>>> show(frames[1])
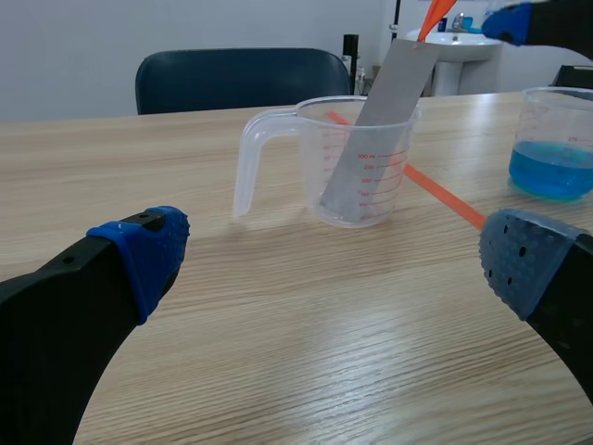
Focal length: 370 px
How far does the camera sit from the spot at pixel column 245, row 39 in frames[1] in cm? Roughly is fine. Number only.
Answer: 151
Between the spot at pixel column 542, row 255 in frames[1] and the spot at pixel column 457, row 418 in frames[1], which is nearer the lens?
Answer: spot at pixel column 542, row 255 in frames[1]
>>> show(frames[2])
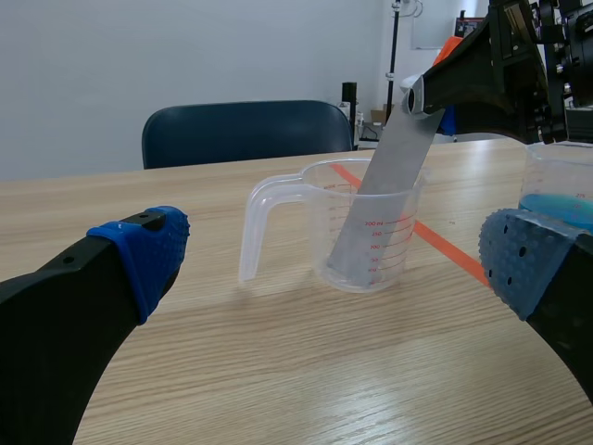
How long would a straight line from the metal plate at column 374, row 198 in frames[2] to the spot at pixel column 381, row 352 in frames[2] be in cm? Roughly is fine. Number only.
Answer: 10
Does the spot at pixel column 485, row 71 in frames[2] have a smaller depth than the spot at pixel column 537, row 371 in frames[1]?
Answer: no
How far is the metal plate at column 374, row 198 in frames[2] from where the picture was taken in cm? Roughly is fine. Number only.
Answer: 23
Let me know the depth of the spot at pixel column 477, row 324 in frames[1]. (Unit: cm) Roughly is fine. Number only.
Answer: 21
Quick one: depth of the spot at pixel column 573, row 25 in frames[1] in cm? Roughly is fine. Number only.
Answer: 26
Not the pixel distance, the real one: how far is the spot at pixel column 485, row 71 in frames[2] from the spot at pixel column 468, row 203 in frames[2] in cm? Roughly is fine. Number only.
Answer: 26
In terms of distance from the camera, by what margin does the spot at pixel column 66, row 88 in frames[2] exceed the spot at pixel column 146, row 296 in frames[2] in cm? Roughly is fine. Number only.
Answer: 120
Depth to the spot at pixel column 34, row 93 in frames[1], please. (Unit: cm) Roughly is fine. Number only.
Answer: 130
